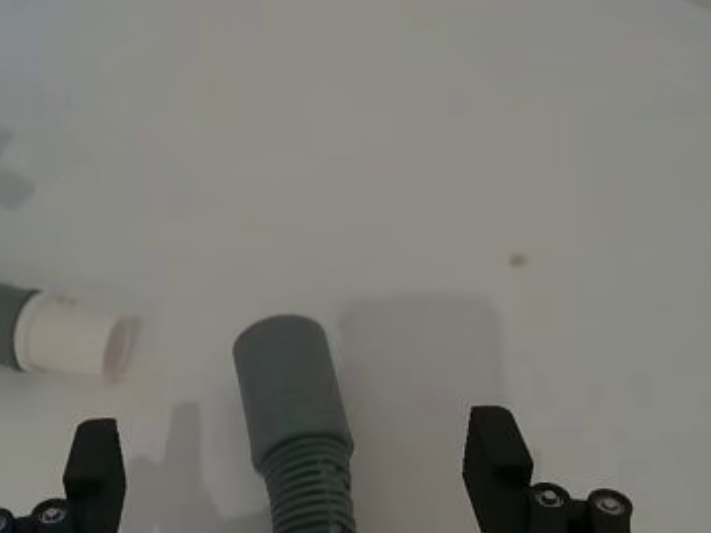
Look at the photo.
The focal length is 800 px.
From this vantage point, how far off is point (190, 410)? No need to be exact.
Roughly 23 cm
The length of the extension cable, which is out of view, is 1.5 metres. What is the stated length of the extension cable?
1.5 metres.
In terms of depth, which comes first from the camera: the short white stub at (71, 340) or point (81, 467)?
Point (81, 467)
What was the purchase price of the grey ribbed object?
The photo cannot reveal that.
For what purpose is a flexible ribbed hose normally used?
Carrying air or fluids.
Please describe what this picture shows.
A grey hose-like object with a ribbed section lies between two black gripper fingers on a pale surface, with a white cylindrical end protruding from a grey part at the left.
